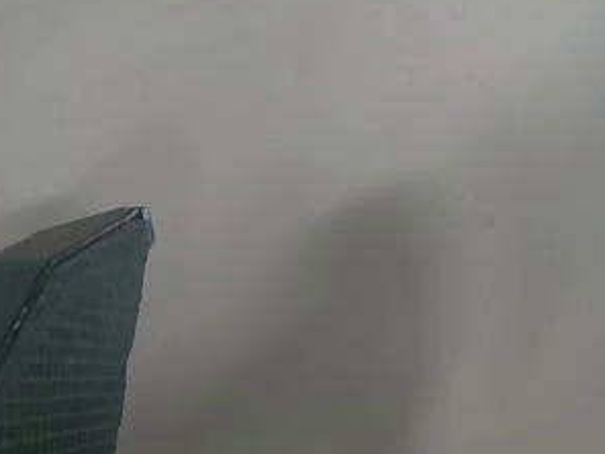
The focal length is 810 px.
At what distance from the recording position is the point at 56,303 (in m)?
0.07

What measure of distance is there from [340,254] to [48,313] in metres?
0.08

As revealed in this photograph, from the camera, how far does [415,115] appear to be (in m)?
0.17

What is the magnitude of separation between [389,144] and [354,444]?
63mm

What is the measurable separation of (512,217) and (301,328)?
0.05 m

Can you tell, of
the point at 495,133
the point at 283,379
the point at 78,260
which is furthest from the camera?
the point at 495,133

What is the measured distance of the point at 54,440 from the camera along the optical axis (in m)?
0.07

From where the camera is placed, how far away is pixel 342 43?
0.573ft

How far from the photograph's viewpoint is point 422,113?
0.17m

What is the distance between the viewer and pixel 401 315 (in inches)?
5.83

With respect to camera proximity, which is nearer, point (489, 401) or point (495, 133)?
point (489, 401)

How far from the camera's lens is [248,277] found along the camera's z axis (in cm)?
14.0

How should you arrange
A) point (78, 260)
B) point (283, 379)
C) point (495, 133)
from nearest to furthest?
point (78, 260)
point (283, 379)
point (495, 133)

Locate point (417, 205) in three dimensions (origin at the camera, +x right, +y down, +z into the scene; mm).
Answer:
(23, -4, 159)

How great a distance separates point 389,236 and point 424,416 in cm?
3.6

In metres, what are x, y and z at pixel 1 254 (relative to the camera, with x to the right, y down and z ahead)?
(-0.029, 0.003, 0.079)

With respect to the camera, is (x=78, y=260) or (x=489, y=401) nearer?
(x=78, y=260)

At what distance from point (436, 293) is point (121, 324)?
0.07 metres

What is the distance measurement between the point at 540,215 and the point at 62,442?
0.389ft

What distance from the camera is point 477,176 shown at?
0.548 ft

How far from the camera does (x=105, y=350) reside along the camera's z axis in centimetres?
8.5

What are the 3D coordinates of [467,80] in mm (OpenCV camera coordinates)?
(38, -34, 183)
